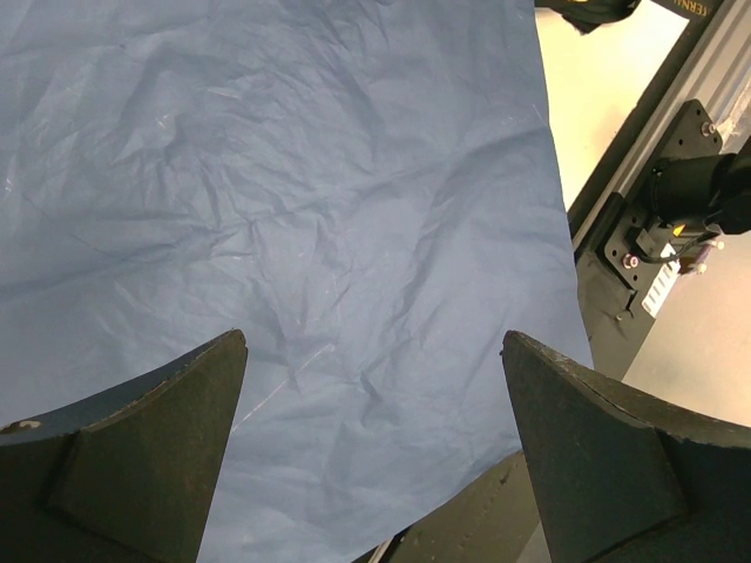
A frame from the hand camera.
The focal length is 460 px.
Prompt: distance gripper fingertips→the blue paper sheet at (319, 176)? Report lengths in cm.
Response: Distance is 19.9 centimetres.

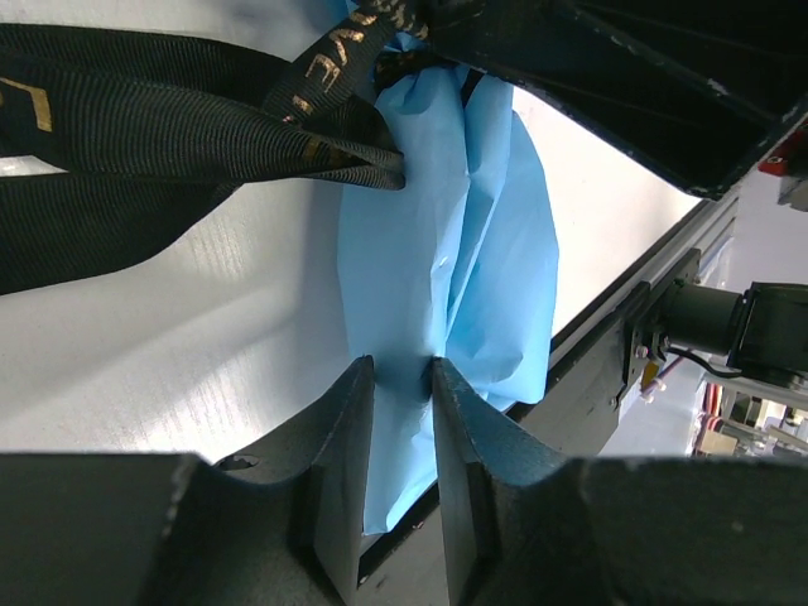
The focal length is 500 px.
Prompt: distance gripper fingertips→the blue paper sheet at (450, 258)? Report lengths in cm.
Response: Distance is 3.6 centimetres.

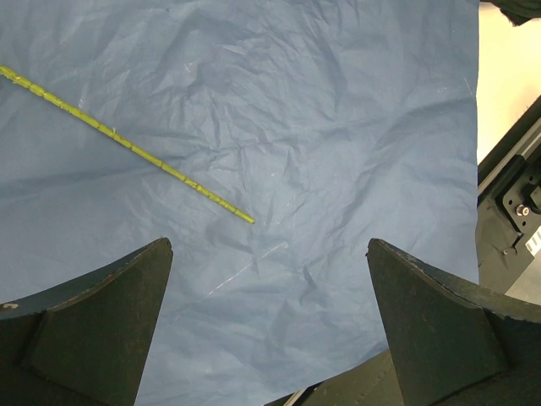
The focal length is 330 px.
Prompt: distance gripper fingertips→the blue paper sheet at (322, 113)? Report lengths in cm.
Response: Distance is 20.4 centimetres.

